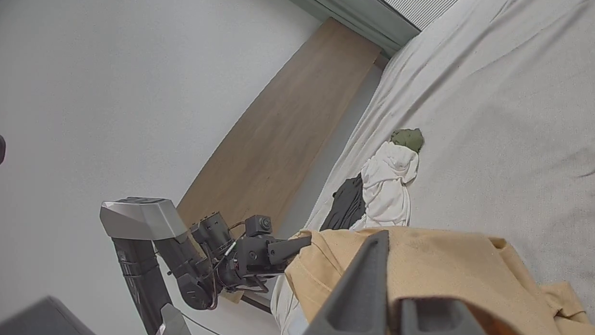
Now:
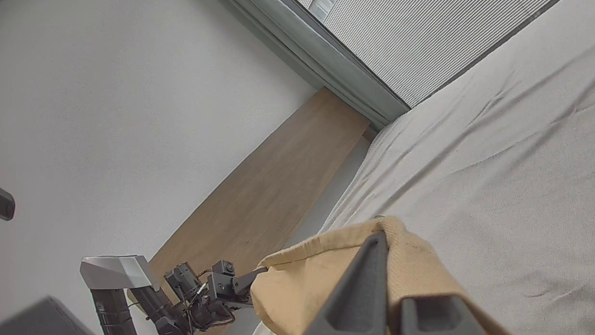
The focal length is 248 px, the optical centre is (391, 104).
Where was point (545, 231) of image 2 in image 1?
[587, 107]
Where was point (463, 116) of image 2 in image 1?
[479, 21]
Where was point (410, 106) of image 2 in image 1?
[421, 29]
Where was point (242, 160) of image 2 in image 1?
[255, 98]
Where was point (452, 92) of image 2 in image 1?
[465, 4]
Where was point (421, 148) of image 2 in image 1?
[437, 60]
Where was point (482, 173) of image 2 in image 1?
[506, 66]
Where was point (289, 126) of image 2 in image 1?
[298, 59]
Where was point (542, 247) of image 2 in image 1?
[586, 123]
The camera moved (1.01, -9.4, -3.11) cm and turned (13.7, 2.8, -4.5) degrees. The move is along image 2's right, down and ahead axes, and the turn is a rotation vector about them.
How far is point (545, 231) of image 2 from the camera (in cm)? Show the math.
Match in image 1: (587, 107)
Lens distortion: too large to triangulate
Depth by eye ~ 29.1 cm
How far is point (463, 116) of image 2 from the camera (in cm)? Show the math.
Match in image 1: (479, 21)
Lens distortion: too large to triangulate
Depth by eye ~ 80.3 cm
